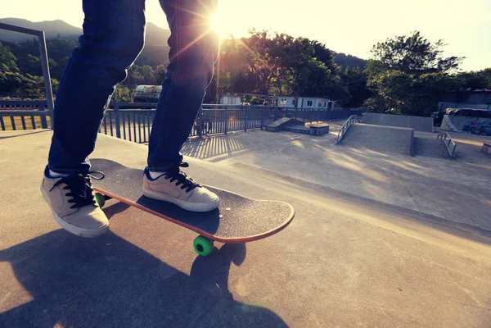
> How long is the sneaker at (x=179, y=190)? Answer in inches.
12
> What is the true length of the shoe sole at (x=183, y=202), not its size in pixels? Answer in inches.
11
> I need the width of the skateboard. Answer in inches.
9
